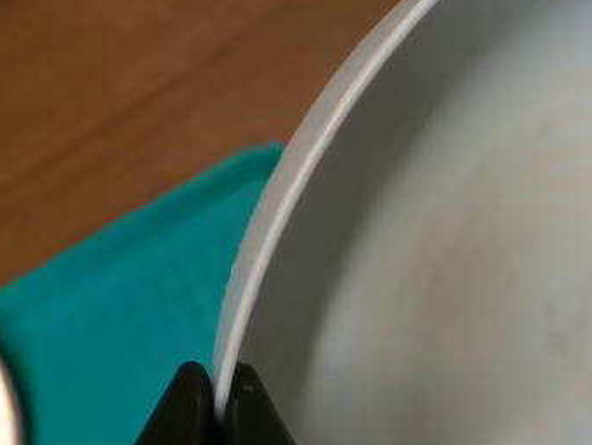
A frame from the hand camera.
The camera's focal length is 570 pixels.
Find the depth of pixel (243, 200). In inches, please. Round it.
Answer:
Approximately 13 in.
Tell me: pixel (59, 103) or pixel (410, 367), which is nearer the camera?
Answer:
Pixel (410, 367).
Find the distance between pixel (92, 181) and pixel (410, 367). In inches, please. Round it.
Answer:
Approximately 13 in.
Length of the straight line joining pixel (205, 79) and pixel (59, 103)? In inches, please. Round it.
Answer:
Approximately 5 in.
Which one's further back, pixel (92, 181) or pixel (190, 440)?
Answer:
Pixel (92, 181).
So how far is pixel (190, 440) from pixel (243, 200)? In inches, please. Round it.
Answer:
Approximately 11 in.
